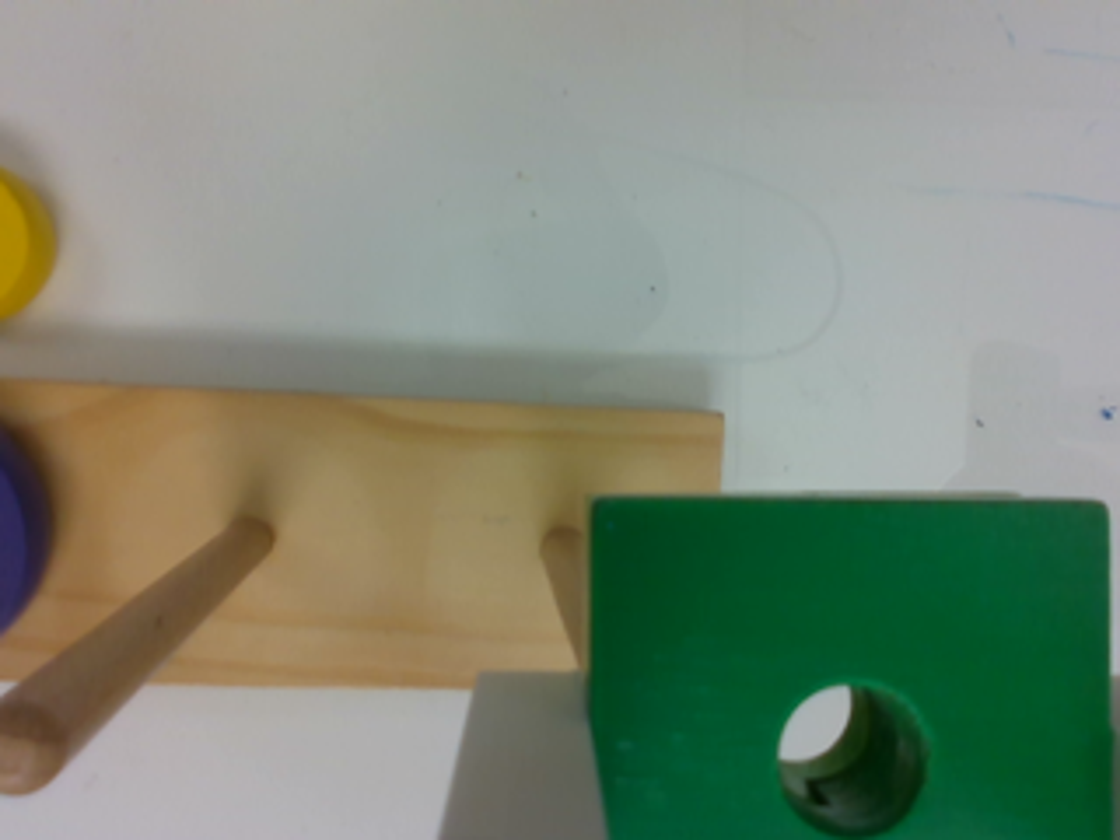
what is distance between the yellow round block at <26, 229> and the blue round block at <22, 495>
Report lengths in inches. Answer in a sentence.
Measured in 3D, the distance from the yellow round block at <26, 229> to the blue round block at <22, 495> is 3.0 inches.

